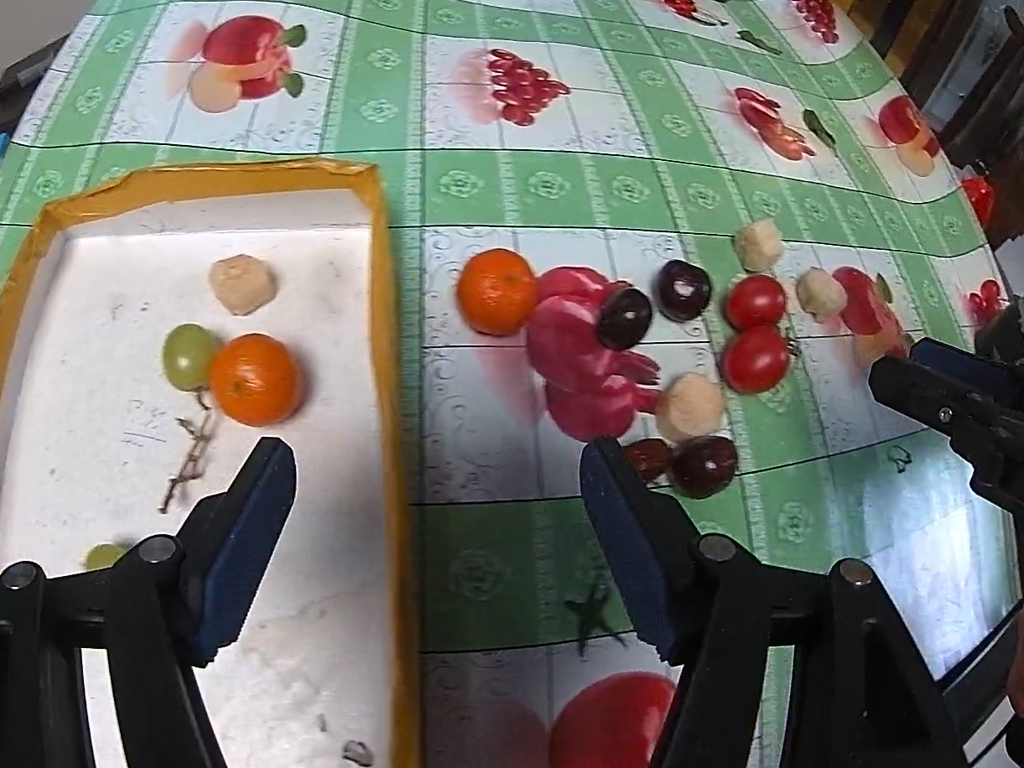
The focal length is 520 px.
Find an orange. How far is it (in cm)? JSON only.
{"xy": [496, 284], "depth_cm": 20.8}
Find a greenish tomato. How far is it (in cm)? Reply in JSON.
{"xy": [189, 348], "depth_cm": 19.0}
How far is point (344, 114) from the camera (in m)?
0.30
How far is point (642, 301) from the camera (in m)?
0.22
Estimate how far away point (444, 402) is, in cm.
21.1
